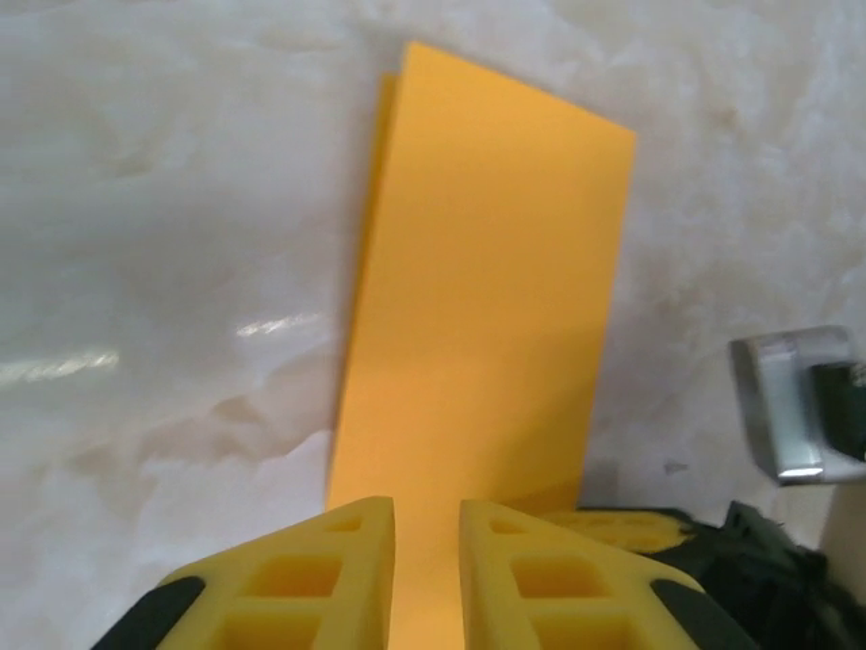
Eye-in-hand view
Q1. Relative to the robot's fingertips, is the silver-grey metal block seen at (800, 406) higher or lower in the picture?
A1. higher

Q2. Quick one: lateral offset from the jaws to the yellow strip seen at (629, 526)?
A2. 58 millimetres to the right

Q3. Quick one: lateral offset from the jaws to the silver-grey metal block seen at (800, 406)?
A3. 88 millimetres to the right

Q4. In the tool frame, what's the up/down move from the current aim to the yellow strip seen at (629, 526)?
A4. 46 millimetres down

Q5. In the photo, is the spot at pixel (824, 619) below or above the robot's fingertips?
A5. below

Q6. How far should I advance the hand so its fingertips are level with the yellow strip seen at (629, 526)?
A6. roughly 44 millimetres

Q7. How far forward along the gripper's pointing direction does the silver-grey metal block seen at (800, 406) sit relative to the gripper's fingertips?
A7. roughly 35 millimetres

